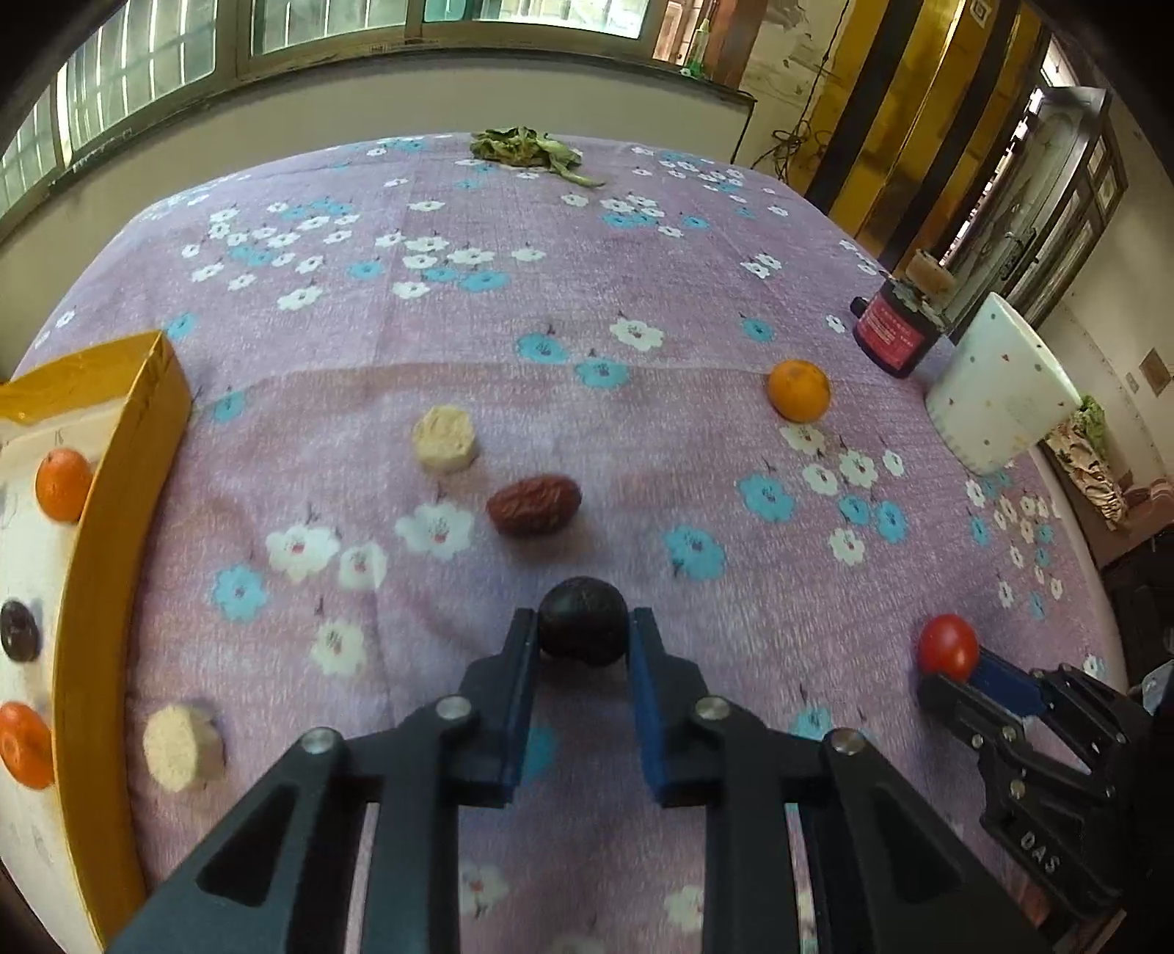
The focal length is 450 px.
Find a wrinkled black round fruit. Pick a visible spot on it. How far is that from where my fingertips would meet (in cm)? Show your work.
Where the fingertips would meet: at (579, 623), depth ≈ 13.1 cm
Wrinkled black round fruit: at (580, 614), depth ≈ 11.4 cm
Forward = object depth − fingertip depth = 11.4 − 13.1 = -1.7 cm
Right of the fingertips ≈ 0.0 cm
Down from the fingertips ≈ -0.7 cm
Straight-line distance = √(forward² + right² + down²) = √((-1.7)² + 0.0² + (-0.7)²) = 1.8 cm
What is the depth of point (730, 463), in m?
0.18
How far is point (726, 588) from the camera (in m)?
0.15
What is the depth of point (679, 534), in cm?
15.9
